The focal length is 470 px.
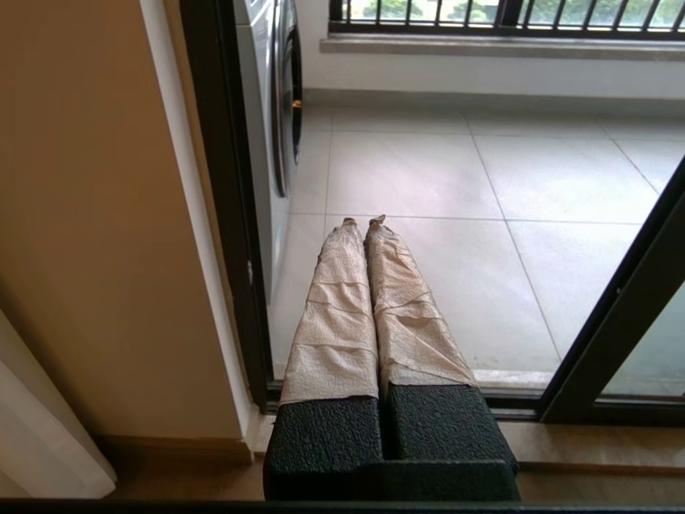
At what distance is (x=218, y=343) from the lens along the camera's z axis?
0.785 meters

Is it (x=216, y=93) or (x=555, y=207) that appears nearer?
(x=216, y=93)

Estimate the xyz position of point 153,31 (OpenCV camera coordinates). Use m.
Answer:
(-0.190, -0.225, 0.460)

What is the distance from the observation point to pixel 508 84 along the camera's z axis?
240.0 centimetres

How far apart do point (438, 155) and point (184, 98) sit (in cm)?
166.0

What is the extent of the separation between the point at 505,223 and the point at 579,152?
0.654m

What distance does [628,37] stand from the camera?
2.333 metres

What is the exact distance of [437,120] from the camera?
2.308m

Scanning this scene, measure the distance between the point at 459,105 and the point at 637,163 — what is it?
862mm

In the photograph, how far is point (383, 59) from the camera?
2349 millimetres

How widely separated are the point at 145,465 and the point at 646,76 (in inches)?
106.05

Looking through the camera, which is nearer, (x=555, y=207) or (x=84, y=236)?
(x=84, y=236)

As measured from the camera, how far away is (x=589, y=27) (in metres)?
2.345

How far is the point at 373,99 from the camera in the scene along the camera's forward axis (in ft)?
8.077

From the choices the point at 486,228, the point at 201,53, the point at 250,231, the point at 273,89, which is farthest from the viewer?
the point at 486,228

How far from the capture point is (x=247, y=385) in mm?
1028

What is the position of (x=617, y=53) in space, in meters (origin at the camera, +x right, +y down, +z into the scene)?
(1.310, -0.969, 2.283)

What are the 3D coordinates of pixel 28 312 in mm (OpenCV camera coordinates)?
(-556, 98, 798)

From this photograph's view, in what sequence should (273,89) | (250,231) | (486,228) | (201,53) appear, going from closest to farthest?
1. (201,53)
2. (250,231)
3. (273,89)
4. (486,228)

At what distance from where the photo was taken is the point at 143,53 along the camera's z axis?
460 mm

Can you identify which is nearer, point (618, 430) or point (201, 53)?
point (201, 53)

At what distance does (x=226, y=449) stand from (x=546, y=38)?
233.7 centimetres

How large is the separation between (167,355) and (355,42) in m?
1.979
